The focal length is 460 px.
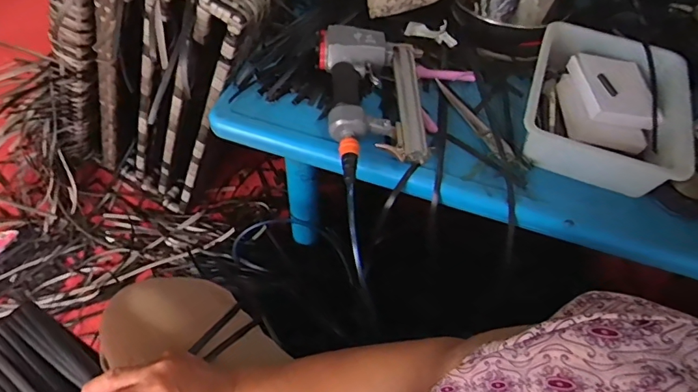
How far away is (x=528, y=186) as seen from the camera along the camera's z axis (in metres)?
0.638

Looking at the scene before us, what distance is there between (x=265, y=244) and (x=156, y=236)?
275mm

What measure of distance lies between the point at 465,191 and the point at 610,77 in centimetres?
29.7

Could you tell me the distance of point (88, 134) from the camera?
106.7 centimetres

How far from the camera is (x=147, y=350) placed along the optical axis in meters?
0.544

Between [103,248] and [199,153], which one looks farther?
[103,248]

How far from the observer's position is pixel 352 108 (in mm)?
643

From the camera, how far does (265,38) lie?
0.764m

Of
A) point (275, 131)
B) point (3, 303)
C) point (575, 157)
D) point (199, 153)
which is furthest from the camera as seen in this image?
point (3, 303)

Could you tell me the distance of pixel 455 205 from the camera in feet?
2.129

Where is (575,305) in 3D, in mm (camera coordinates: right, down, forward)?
(128, 62, 270)

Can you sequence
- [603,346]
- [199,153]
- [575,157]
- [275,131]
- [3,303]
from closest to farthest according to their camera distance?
[603,346], [575,157], [275,131], [199,153], [3,303]

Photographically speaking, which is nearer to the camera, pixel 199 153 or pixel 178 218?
pixel 199 153

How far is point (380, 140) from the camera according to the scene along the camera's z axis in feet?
2.200

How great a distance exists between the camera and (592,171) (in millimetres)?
620

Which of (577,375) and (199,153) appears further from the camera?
(199,153)

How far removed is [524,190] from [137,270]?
0.854 metres

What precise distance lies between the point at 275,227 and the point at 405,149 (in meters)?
0.517

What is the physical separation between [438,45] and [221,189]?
683mm

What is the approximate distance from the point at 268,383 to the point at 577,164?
468 mm

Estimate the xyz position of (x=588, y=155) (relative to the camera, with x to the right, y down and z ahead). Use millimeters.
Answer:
(300, -51, 591)

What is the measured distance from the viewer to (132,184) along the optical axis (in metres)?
1.175

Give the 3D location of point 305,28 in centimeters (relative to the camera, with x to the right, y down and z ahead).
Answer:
(-8.2, -31.1, 84.3)
